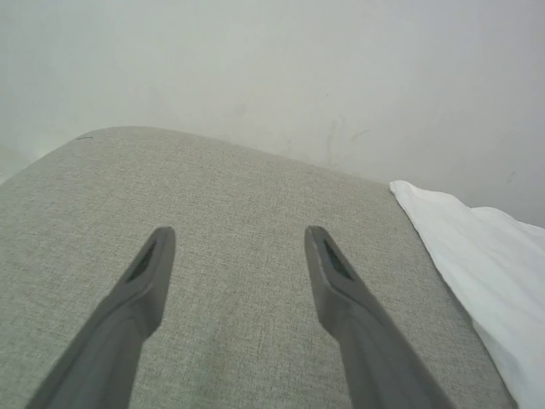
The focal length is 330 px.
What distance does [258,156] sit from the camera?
35.7 centimetres

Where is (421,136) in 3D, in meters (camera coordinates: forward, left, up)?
(0.465, -0.208, 0.095)

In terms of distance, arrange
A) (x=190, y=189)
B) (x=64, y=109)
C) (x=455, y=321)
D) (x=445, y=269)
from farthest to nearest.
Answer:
(x=64, y=109), (x=190, y=189), (x=445, y=269), (x=455, y=321)

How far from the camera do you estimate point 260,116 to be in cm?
48.1

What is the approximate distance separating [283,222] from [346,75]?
10.40 inches

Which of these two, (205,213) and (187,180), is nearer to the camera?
(205,213)

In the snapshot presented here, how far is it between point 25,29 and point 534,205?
31.80 inches

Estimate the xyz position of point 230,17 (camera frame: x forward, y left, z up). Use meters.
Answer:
(0.404, 0.053, 0.239)

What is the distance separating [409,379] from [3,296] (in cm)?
20.9

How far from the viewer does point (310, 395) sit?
16.0 cm

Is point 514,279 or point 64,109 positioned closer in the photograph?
point 514,279

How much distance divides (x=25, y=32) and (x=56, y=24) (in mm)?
60

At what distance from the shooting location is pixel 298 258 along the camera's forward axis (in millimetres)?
231

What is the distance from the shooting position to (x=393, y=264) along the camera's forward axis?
0.242 metres

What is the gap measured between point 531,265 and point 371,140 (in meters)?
0.260

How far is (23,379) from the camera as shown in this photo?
0.143m

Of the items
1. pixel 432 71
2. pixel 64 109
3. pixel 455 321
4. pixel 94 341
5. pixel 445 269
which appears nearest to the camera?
pixel 94 341

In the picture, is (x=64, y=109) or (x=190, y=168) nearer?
(x=190, y=168)

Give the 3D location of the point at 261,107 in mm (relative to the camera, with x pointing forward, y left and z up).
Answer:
(473, 17, 141)

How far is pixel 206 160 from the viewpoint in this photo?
0.329m

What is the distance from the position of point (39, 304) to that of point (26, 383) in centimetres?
4.4

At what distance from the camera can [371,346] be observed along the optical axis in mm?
67

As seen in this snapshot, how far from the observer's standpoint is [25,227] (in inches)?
8.50
